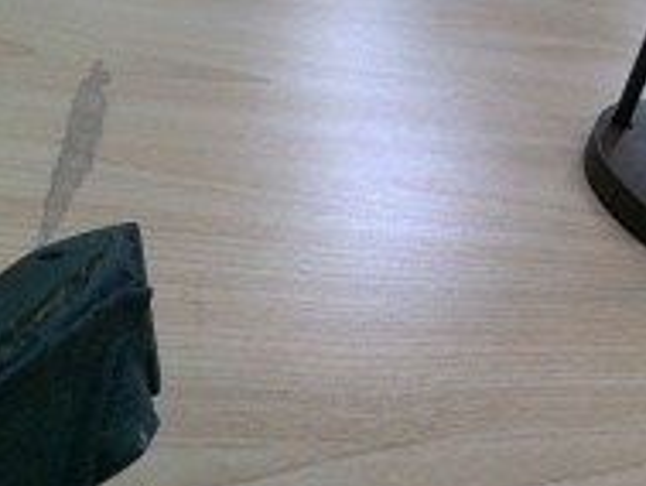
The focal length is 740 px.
estimated depth of the spot at x=39, y=100 = 22.6 cm
Euclidean distance the pale scuff @ x=76, y=145 to the spot at x=227, y=309 = 7.2 cm
the spot at x=469, y=371 camera depth = 16.9 cm
the spot at x=32, y=145 to the spot at x=521, y=398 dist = 14.2 cm
dist the spot at x=39, y=100 to the spot at x=206, y=207 = 6.4 cm
